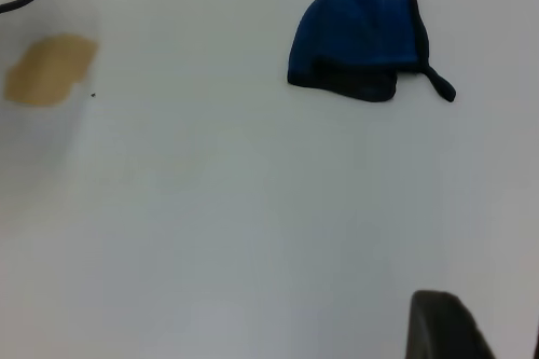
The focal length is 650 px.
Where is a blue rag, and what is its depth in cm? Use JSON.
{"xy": [361, 36], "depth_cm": 61.2}
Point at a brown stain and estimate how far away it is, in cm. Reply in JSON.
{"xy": [56, 63], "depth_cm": 62.8}
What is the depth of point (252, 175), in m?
0.554
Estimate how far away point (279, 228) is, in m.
0.527
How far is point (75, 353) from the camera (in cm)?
47.9
